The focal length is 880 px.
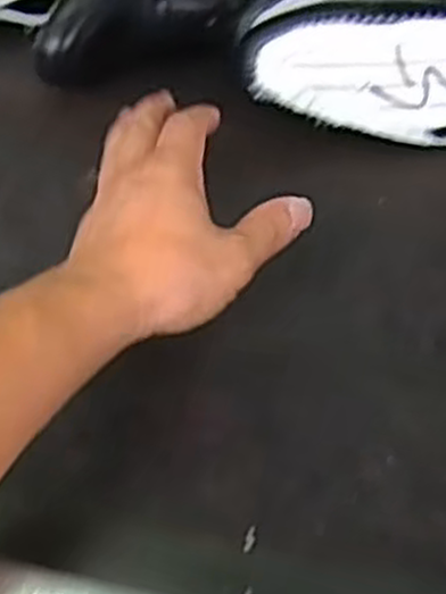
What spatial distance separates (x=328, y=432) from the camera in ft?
1.562

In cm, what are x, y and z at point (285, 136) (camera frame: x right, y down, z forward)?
(4.0, -10.5, 59.7)

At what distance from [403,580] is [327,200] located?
24.3cm

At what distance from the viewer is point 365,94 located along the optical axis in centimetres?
61.2

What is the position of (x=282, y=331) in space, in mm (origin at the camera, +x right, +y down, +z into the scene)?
(34, 20, 513)

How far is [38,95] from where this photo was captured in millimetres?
635

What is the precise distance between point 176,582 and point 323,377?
5.80 inches

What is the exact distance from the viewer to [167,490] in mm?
443

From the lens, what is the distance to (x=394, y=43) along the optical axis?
1.978 ft

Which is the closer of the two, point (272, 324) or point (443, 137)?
point (272, 324)

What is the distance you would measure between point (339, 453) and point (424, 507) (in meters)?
0.050

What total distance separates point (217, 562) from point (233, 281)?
137mm

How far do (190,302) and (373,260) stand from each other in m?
0.188

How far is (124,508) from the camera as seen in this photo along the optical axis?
1.413 feet

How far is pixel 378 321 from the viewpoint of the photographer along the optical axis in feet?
1.721

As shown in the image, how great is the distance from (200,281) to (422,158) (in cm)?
28.2

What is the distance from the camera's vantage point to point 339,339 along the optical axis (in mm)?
515

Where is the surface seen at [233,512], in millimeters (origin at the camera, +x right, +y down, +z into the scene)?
(5, 109, 440)

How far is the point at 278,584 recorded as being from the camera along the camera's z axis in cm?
41.7
